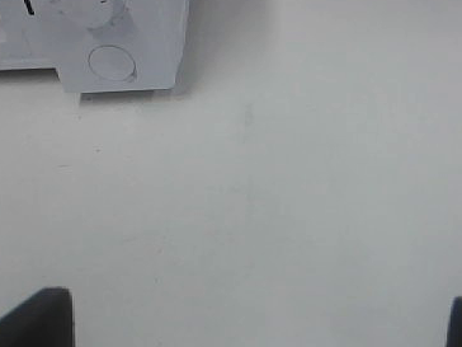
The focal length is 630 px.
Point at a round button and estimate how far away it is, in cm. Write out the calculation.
Location: (111, 61)
Edge pixels: (89, 63), (135, 63)
Size in the image = 135 - 89 = 46 px
Actual size ≈ 3.5 cm
Depth = focal length * actual size / size in the image = 630 * 3.5 / 46 = 47.9 cm
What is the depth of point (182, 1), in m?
0.546
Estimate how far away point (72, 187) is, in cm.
47.4
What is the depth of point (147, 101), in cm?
53.1
